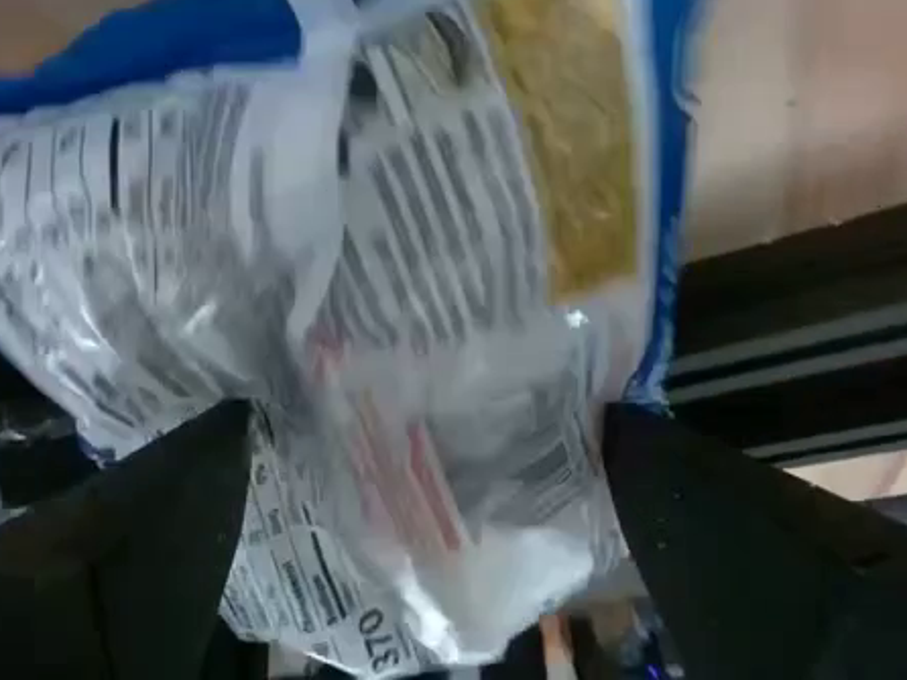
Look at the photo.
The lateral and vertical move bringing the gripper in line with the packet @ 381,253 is 0.01 meters to the left and 0.03 meters up.
